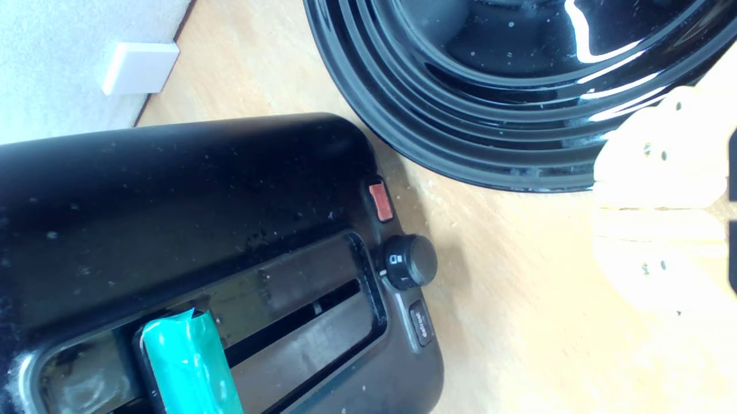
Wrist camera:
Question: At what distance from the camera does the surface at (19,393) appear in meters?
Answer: 0.122

